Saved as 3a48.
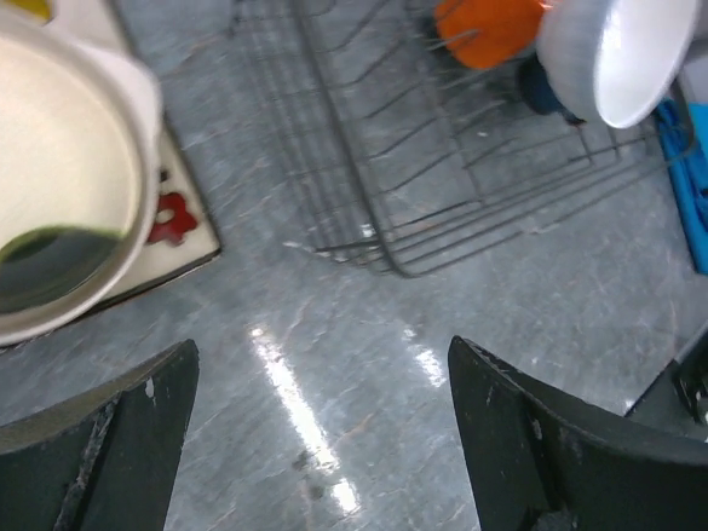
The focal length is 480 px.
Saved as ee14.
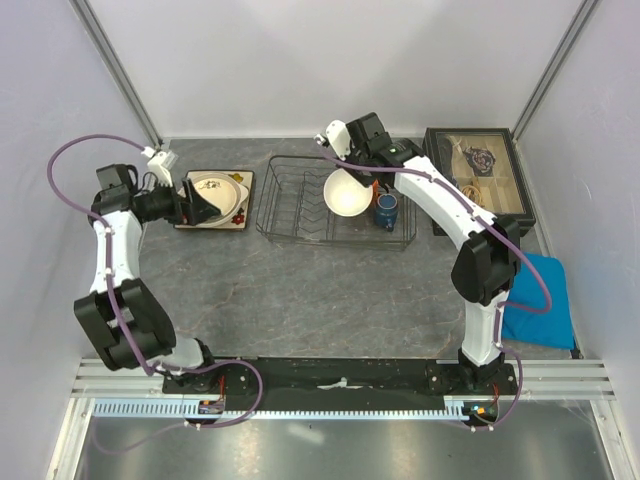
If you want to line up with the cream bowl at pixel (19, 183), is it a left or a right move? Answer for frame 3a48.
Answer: left
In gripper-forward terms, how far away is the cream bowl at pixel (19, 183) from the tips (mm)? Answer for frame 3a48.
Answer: 126
